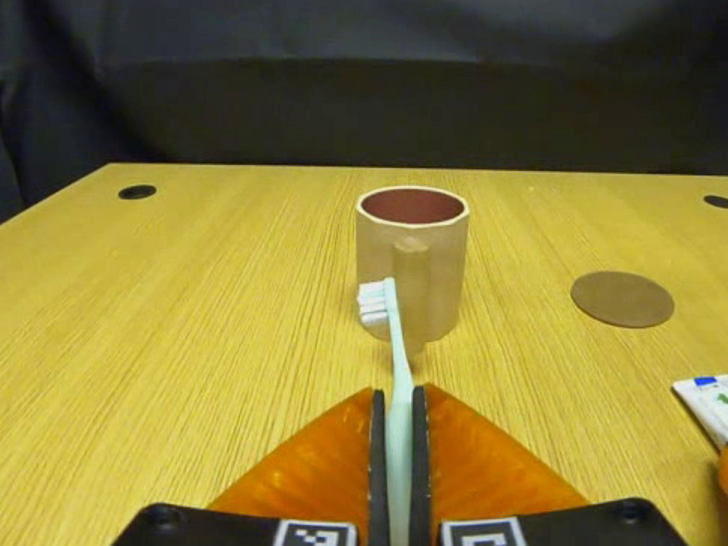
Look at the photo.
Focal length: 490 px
### How far is the surface at (0, 71) from the surface at (53, 89)? Tell me briefly.
Around 10.9 cm, point to point.

### I need to know: is the surface at (590, 299) over 80 cm from the camera? (yes/no)
No

### which one is more distant the surface at (634, 452) or the surface at (53, 89)
Answer in a sentence.
It's the surface at (53, 89).

### Kindly provide the distance between the surface at (92, 237) and the surface at (634, 452). Answer in a sentence.
I'd say 49.7 cm.

